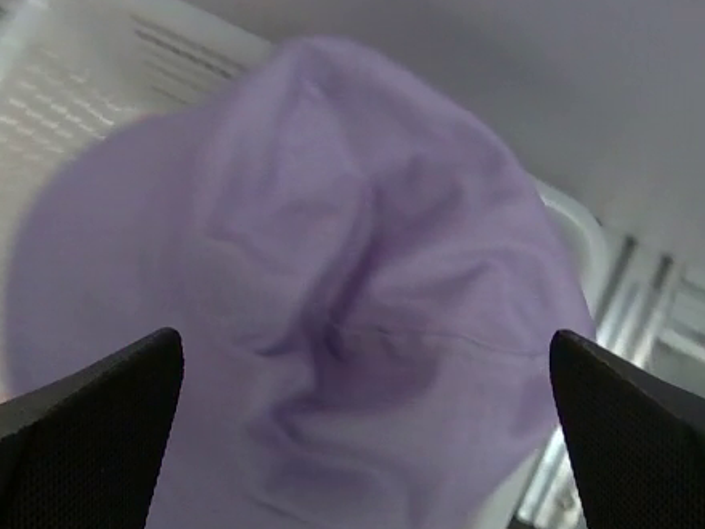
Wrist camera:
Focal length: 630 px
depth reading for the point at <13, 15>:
34 centimetres
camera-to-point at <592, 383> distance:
12 centimetres
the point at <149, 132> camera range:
26 centimetres
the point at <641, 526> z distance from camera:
10 centimetres
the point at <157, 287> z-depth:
24 centimetres
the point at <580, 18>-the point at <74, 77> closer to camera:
the point at <580, 18>
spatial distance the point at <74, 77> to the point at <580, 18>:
28 centimetres
